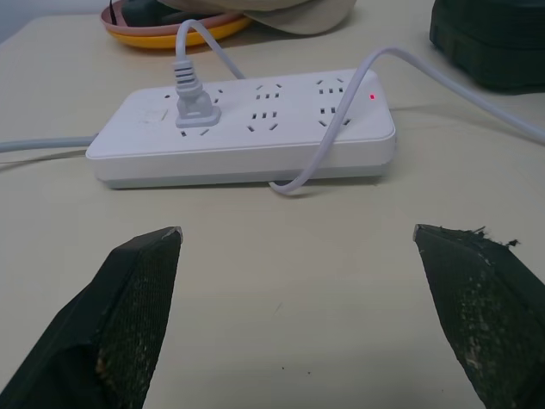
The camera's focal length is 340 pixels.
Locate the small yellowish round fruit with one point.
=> The camera can't see the small yellowish round fruit from here.
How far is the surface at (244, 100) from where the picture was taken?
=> Maybe 23.6 centimetres.
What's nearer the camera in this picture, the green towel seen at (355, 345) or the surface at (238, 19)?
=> I don't see any green towel in this image.
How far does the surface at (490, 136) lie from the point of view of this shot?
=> Estimated at 23.4 centimetres.
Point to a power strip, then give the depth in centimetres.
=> (245, 128), 21.2 centimetres
